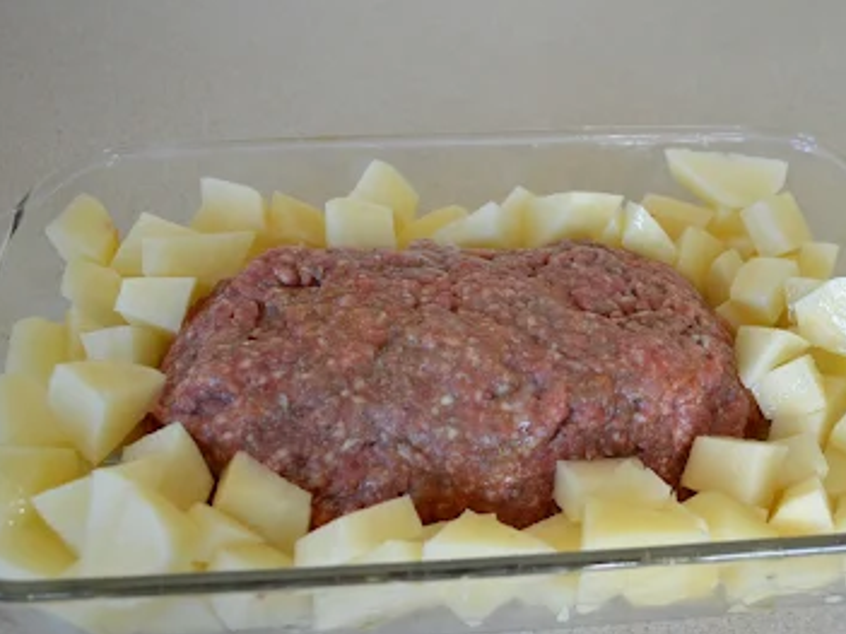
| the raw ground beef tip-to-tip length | 18.3 centimeters |
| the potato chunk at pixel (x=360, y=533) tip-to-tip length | 3.8 centimeters |
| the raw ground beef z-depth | 58.5 centimeters |
